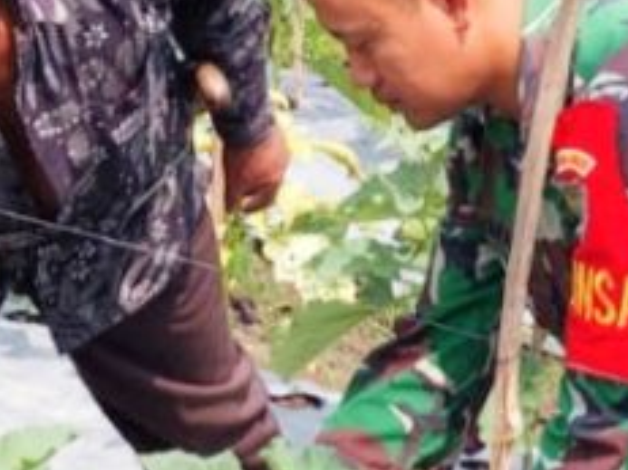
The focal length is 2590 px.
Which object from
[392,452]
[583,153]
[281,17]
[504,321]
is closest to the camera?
[504,321]

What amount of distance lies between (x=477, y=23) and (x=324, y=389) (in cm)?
165

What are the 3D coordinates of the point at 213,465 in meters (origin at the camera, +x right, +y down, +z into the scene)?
(-0.05, 0.12, 1.29)

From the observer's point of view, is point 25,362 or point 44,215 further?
point 25,362

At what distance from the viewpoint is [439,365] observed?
5.59 feet

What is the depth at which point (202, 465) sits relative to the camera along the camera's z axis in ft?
4.23

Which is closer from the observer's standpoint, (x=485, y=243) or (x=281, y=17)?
(x=485, y=243)

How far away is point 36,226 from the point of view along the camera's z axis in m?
2.06

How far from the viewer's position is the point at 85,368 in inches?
88.5

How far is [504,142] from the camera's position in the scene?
5.22ft

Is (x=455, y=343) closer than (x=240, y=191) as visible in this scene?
Yes

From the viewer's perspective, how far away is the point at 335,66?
2.18 m

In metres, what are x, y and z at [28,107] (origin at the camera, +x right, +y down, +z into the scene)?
(-0.21, -0.09, 1.92)

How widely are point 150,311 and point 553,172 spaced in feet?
2.52

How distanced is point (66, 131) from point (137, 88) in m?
0.10

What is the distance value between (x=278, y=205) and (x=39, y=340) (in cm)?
47

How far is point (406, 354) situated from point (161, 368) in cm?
54

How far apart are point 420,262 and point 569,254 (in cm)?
87

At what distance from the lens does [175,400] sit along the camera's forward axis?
2.22 meters

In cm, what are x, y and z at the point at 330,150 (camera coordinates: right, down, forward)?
(2, -9, 274)

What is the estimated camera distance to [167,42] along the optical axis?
6.80ft

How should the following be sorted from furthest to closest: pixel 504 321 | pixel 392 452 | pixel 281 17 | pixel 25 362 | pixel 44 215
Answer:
pixel 281 17 → pixel 25 362 → pixel 44 215 → pixel 392 452 → pixel 504 321

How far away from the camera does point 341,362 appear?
3247 millimetres
